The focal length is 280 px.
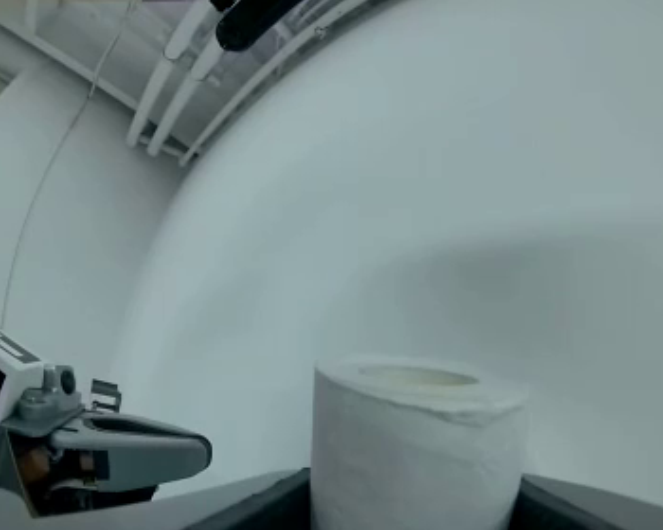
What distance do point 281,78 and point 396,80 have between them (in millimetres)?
1115

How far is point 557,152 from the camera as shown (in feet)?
0.522

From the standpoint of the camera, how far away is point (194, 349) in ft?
1.434

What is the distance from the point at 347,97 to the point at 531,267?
1.541 feet

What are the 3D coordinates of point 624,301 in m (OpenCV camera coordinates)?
(0.138, 0.010, 0.091)

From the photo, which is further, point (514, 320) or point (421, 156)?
point (421, 156)

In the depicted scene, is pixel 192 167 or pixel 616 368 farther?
pixel 192 167

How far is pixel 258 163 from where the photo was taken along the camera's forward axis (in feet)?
2.142

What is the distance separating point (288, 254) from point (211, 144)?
6.073 ft

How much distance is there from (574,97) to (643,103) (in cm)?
5.5

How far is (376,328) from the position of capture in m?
0.197

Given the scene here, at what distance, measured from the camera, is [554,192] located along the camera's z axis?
5.81 inches

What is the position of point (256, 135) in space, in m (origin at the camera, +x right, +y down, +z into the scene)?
(-0.227, -0.378, 0.862)

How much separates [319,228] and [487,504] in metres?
0.291

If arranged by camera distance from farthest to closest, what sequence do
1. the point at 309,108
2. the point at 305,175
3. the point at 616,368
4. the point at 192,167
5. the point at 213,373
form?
1. the point at 192,167
2. the point at 309,108
3. the point at 305,175
4. the point at 213,373
5. the point at 616,368

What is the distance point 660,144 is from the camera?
0.106m

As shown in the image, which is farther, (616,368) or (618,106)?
(618,106)

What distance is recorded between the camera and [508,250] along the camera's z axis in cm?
15.2

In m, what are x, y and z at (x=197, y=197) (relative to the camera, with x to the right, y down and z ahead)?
(-0.482, -0.248, 1.066)

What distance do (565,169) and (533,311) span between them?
106 mm

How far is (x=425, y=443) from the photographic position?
0.181 feet

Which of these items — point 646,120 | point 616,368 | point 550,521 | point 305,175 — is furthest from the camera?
point 305,175

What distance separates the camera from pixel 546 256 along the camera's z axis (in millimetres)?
133
